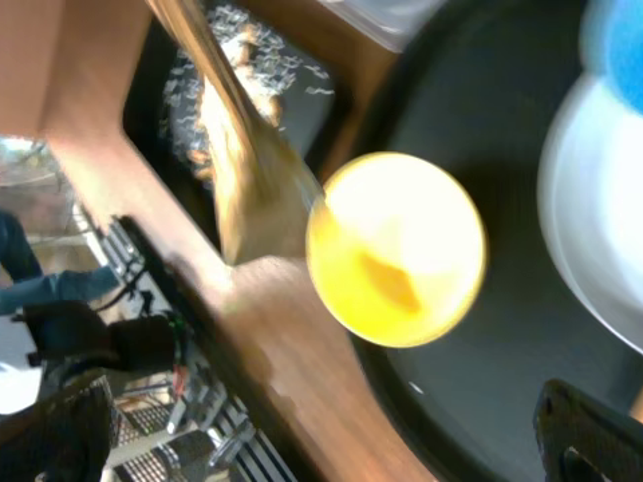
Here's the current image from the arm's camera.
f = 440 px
How far from the camera would you say the spot at column 182, row 281 is? Round it.
50 cm.

Find the depth of the spot at column 283, row 284. Round it.
40 cm.

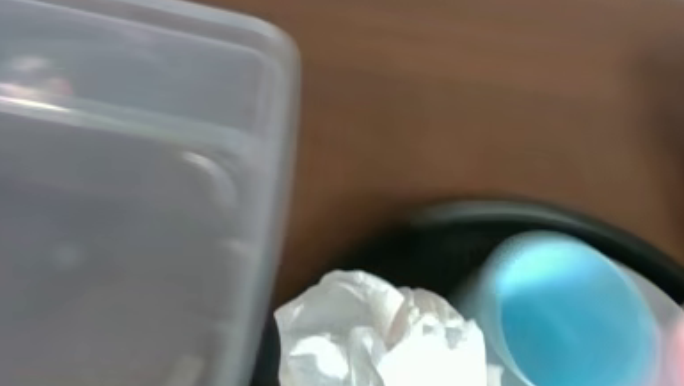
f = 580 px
How far from the camera would you say the spot at column 640, row 230 is? Round it.
40 cm.

Find the depth of the spot at column 203, row 184. Round it.
34 cm.

